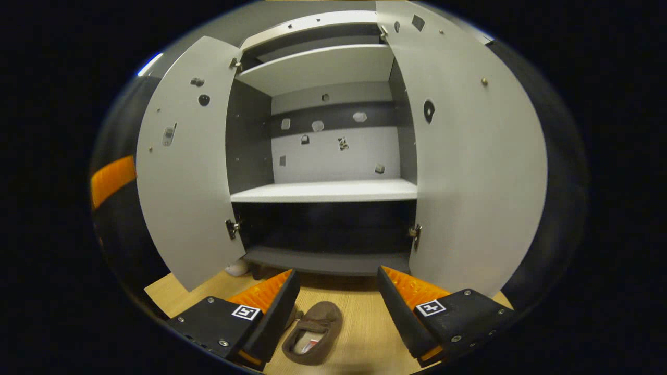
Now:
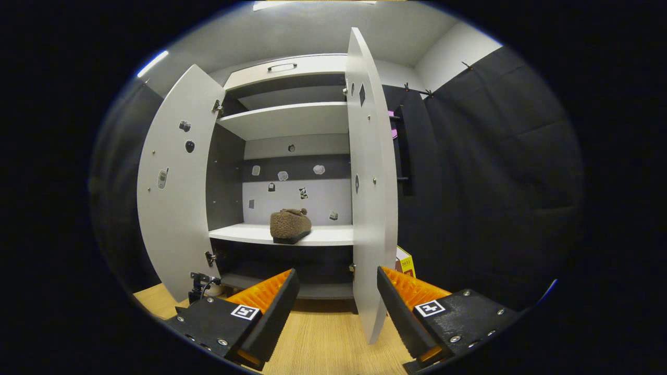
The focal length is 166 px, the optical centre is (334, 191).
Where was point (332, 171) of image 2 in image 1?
[375, 119]
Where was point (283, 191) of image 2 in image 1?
[319, 144]
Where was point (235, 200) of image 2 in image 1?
[263, 158]
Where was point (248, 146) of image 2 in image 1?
[275, 101]
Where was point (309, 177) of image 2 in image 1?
[348, 125]
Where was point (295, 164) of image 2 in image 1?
[331, 113]
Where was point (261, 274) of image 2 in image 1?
[296, 244]
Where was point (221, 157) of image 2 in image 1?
[243, 111]
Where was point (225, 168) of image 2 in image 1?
[249, 124]
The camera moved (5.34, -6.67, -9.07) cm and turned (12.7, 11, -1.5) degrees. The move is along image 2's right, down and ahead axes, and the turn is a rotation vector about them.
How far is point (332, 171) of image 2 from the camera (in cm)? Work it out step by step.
In image 1: (375, 119)
Lens distortion: too large to triangulate
Depth ≈ 71.8 cm
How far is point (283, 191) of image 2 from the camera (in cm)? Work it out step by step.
In image 1: (319, 144)
Lens distortion: too large to triangulate
Depth ≈ 71.4 cm
